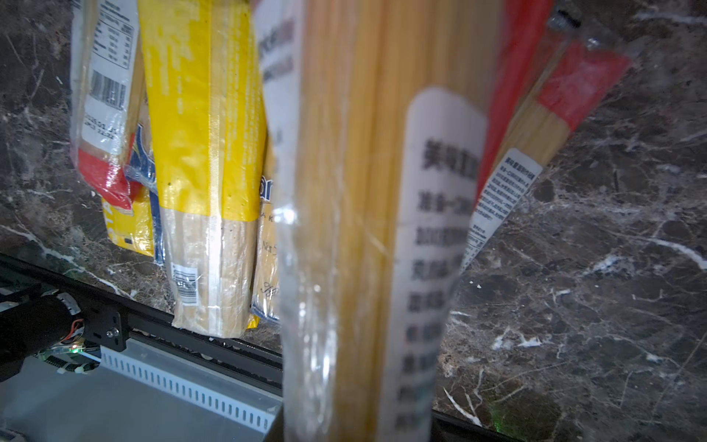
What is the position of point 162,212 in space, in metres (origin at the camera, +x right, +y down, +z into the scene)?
(-0.156, -0.013, 0.205)

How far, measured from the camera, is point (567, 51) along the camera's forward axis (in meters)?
0.159

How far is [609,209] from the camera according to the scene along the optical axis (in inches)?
7.92

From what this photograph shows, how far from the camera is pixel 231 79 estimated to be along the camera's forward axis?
173 millimetres

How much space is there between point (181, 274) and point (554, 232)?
328 millimetres

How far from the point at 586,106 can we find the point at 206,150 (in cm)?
26.7

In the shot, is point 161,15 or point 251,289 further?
point 251,289

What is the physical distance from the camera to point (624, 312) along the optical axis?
21.6 cm

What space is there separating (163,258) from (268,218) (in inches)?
6.15

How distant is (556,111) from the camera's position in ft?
0.546

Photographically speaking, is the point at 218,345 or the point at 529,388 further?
the point at 218,345

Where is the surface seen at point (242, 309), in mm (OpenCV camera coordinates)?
(-104, 72, 238)

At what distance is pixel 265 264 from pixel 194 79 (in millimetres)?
137

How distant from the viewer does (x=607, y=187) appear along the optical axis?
19.8 cm

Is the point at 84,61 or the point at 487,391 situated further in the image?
the point at 487,391

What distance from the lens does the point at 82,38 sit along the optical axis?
8.02 inches

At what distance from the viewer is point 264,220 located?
20.8 centimetres

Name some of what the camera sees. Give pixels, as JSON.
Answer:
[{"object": "held packet", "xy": [382, 192]}]
